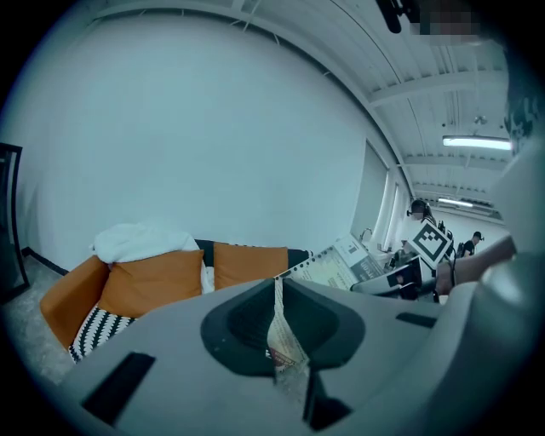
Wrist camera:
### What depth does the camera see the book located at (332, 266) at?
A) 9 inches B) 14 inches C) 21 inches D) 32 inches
A

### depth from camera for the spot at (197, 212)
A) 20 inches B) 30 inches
B

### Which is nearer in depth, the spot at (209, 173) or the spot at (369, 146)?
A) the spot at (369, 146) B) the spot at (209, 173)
B

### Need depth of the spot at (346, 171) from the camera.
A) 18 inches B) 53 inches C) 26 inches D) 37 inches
B

